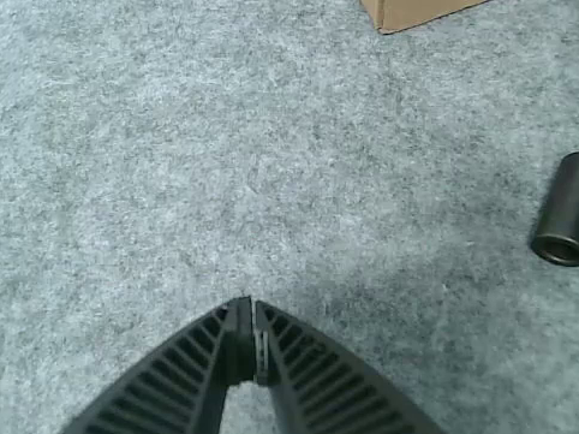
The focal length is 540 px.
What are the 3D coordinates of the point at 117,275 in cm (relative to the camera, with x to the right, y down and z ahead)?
(-5.4, 1.8, 16.9)

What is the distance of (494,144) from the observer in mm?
184

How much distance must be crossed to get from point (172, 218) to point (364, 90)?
0.258ft

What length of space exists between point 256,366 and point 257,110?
0.321 ft

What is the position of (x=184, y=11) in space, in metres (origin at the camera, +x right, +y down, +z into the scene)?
(-0.040, -0.079, 0.209)

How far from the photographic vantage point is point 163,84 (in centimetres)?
19.6

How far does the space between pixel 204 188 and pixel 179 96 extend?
38 mm

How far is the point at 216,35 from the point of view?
0.20 meters

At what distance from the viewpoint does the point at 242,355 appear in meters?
0.12

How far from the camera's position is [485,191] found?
0.586ft

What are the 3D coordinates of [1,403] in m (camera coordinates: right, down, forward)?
(-0.083, 0.054, 0.156)

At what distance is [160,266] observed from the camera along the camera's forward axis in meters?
0.17

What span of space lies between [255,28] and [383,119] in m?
0.06

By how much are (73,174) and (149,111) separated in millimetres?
34

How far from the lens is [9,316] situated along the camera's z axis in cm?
16.6

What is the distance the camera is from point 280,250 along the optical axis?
0.17 meters

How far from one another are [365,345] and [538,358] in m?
0.05

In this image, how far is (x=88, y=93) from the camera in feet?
0.65
